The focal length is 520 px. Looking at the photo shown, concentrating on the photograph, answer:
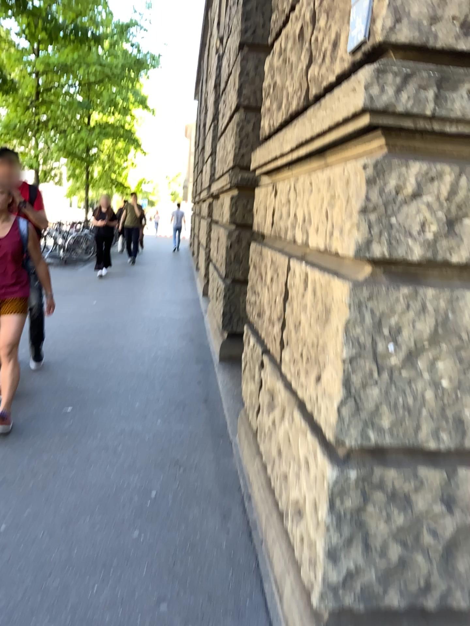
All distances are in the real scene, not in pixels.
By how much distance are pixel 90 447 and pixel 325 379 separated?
200 centimetres

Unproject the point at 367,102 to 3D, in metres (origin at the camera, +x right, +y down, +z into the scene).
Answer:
(0.31, -0.49, 1.23)

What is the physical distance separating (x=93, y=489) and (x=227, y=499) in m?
0.68

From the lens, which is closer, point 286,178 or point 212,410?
point 286,178

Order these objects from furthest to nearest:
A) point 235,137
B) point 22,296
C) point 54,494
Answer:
point 235,137, point 22,296, point 54,494

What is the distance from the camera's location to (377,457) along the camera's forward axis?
4.86 feet

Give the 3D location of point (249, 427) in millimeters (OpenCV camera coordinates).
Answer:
(74, 636, 2844)

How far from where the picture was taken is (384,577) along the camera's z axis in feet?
4.97

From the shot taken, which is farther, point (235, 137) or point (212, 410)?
point (235, 137)

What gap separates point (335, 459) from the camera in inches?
58.1

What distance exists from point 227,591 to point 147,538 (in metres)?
0.47

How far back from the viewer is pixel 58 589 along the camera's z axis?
1929mm

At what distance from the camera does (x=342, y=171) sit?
1394 millimetres

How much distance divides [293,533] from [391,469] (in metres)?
0.50

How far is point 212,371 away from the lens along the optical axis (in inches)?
187

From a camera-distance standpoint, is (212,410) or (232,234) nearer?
(212,410)

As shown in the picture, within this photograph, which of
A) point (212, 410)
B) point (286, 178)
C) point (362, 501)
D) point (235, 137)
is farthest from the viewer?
point (235, 137)

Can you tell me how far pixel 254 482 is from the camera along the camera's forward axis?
8.25 ft

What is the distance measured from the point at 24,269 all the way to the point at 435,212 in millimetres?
2859

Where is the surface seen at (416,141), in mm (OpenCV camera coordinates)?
(464, -436, 1346)

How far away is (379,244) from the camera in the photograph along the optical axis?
4.29 ft

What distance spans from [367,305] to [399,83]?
538mm

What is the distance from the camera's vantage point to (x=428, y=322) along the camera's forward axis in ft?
4.53
